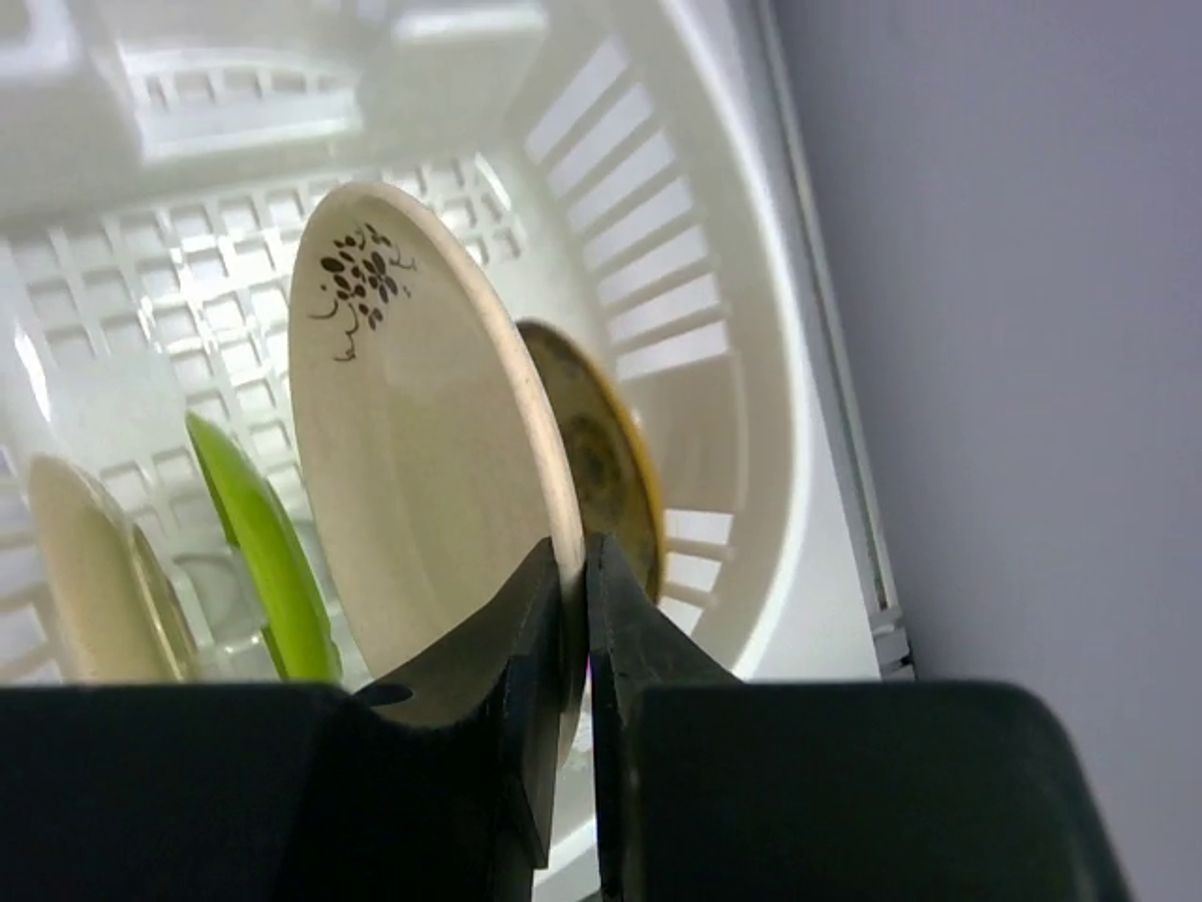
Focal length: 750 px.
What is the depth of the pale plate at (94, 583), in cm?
23.4
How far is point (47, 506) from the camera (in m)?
0.238
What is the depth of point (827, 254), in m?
0.547
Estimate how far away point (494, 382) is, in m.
0.162
